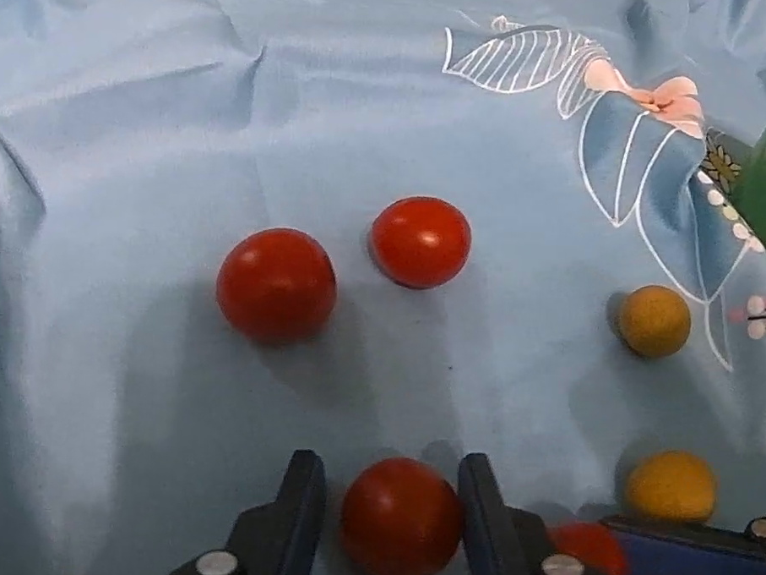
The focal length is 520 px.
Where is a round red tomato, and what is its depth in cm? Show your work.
Position in the image: (276, 283)
Edge pixels: (216, 286), (335, 286)
Size in pixels = 335 − 216 = 119 px
Physical size ≈ 3.1 cm
Depth = focal length × physical size ÷ size in pixels = 520 × 3.1 ÷ 119 = 13.5 cm
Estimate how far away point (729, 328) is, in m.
0.178
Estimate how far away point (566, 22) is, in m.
0.308
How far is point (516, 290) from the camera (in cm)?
17.4
